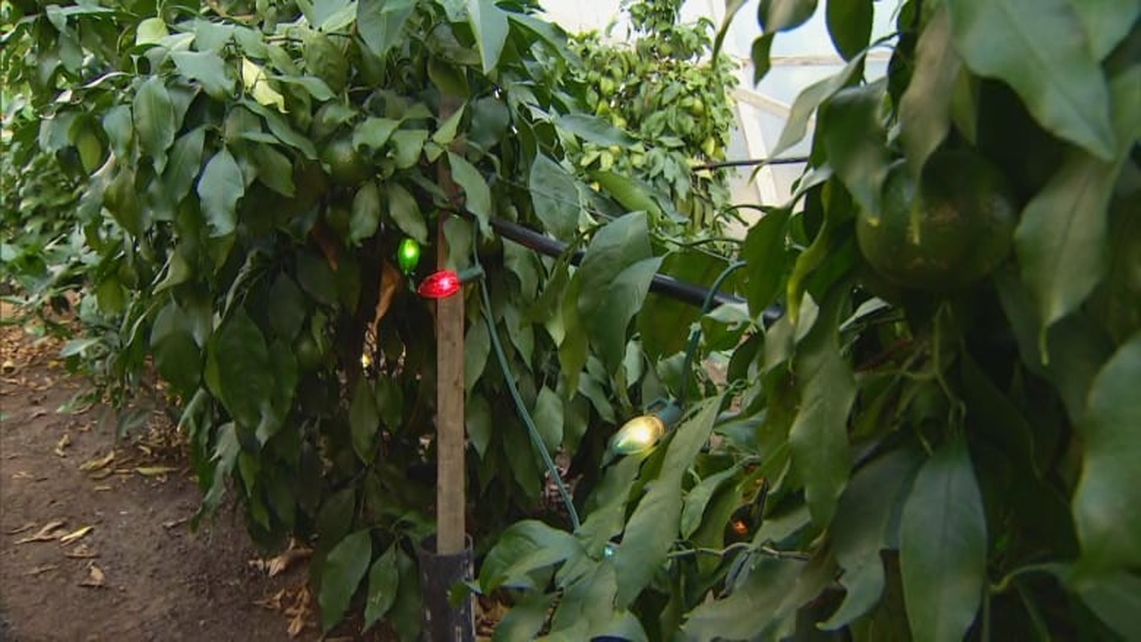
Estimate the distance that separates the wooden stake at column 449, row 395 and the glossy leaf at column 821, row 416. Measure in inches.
approx. 39.2 inches
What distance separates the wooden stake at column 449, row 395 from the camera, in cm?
approx. 188.3 centimetres
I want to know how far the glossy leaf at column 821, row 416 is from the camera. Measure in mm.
approx. 933 millimetres
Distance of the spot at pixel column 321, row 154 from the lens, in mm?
approx. 1785 millimetres
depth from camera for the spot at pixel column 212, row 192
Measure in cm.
approx. 165.5 centimetres
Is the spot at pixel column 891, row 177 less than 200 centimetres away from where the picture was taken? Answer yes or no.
yes
